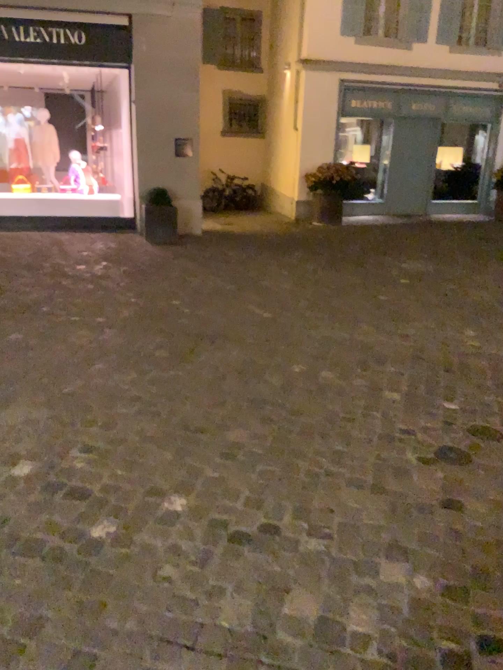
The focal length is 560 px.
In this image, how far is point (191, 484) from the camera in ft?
7.92

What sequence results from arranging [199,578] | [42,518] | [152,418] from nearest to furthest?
[199,578] < [42,518] < [152,418]

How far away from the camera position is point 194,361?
3781mm

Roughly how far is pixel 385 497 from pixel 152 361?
6.33ft

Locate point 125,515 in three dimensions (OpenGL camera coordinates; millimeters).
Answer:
(-491, -741, -2209)

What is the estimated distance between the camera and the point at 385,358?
390cm

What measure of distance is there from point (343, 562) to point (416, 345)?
246 cm

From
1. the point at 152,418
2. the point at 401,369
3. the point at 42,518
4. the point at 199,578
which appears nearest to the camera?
the point at 199,578

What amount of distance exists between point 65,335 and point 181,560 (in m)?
2.62

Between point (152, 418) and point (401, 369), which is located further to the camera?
point (401, 369)

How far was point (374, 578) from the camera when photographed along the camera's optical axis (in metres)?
1.92

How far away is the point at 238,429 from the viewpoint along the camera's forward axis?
2893 mm

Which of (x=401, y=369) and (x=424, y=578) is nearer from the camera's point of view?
(x=424, y=578)

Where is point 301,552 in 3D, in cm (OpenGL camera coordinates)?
(18, -82, -204)

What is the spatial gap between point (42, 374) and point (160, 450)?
1229mm

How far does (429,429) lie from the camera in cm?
293

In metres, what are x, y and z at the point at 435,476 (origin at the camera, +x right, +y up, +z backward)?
(0.82, -0.66, -2.50)

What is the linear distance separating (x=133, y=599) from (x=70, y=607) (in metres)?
0.20

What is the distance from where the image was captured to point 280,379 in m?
3.53

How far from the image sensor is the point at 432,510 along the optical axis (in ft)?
7.45

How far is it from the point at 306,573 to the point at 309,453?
31.0 inches

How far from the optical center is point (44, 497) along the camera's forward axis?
2.30 meters
